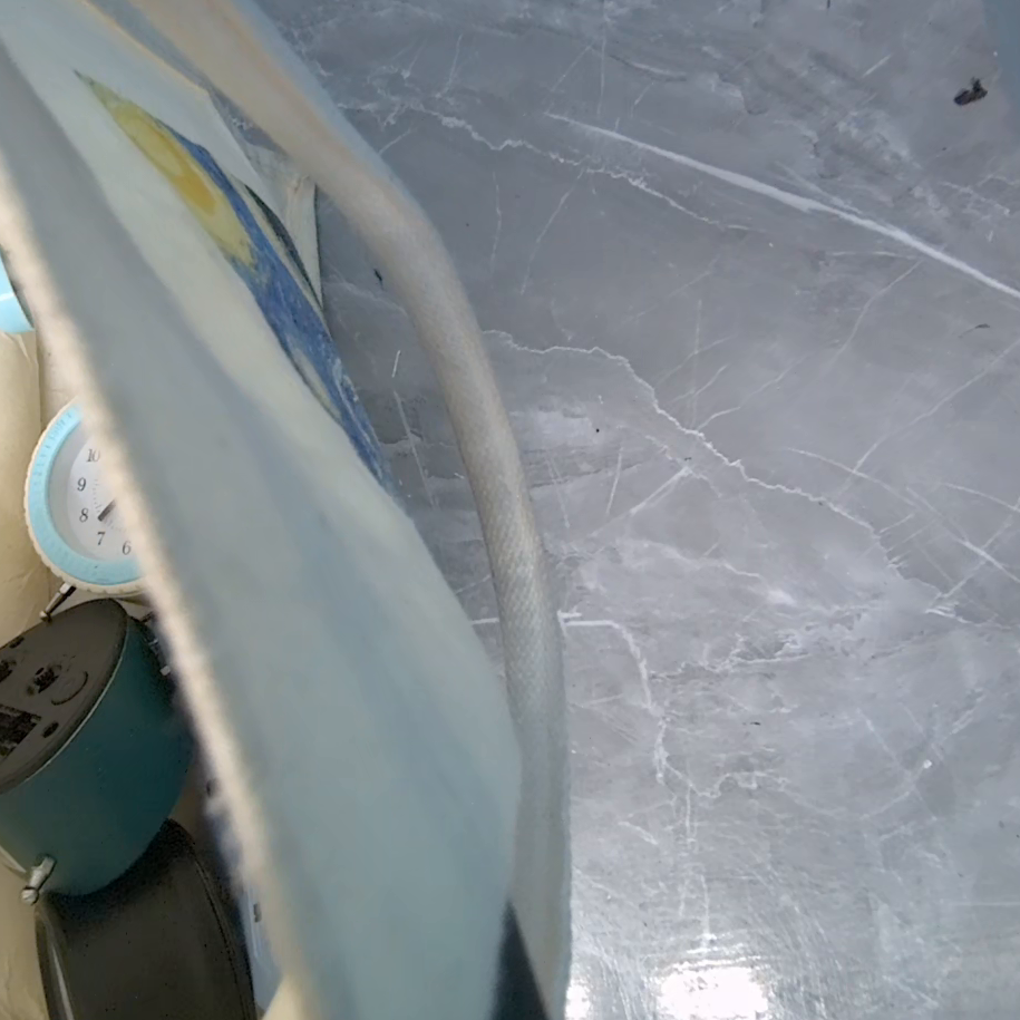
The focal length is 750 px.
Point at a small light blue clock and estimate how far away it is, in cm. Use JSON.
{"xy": [73, 520], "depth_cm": 28.9}
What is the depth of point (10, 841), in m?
0.249
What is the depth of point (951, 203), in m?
0.322
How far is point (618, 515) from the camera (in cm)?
32.1
